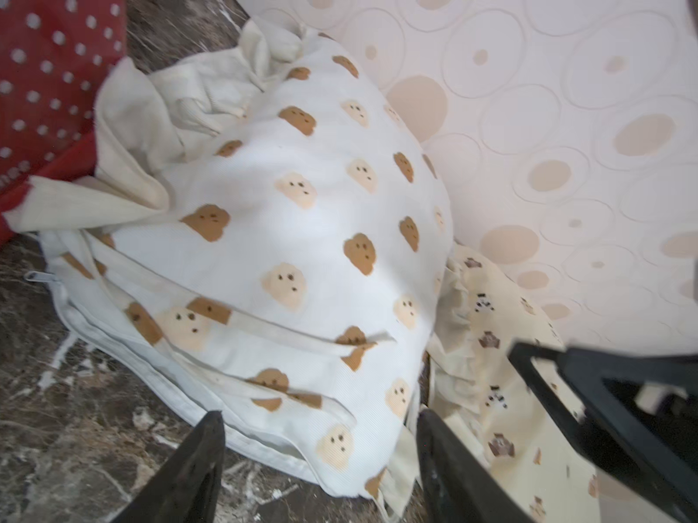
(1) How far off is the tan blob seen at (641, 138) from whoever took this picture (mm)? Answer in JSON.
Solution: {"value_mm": 420}
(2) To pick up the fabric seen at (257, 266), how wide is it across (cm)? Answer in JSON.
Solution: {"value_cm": 34}
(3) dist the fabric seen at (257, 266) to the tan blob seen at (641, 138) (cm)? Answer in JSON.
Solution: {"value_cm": 57}
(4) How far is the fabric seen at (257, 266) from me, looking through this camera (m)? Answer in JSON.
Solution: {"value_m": 0.24}
